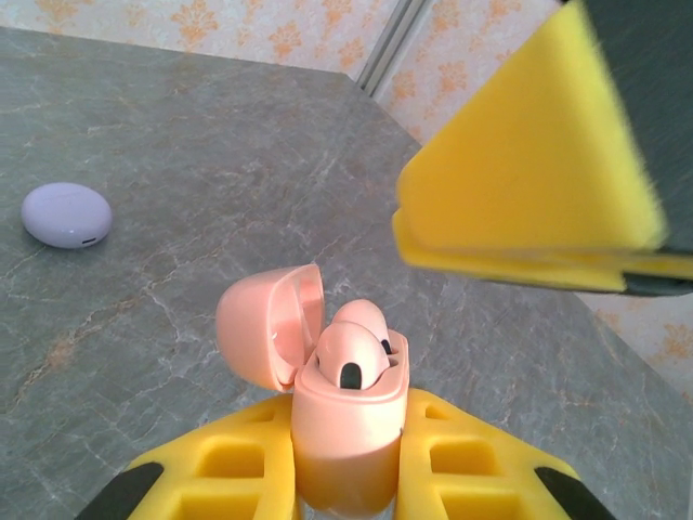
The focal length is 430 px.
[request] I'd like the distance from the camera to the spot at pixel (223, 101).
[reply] It's 48.4 cm away.
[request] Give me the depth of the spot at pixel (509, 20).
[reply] Close to 61.0 cm.
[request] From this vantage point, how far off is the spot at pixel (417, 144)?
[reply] The depth is 67.3 cm.
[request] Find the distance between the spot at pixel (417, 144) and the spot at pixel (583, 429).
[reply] That's roughly 45.5 cm.
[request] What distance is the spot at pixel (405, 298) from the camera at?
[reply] The camera is 39.6 cm from the spot at pixel (405, 298).
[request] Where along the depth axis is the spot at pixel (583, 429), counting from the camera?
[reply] The spot at pixel (583, 429) sits about 38.8 cm away.
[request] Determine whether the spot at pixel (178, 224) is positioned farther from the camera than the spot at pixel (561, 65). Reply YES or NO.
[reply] YES
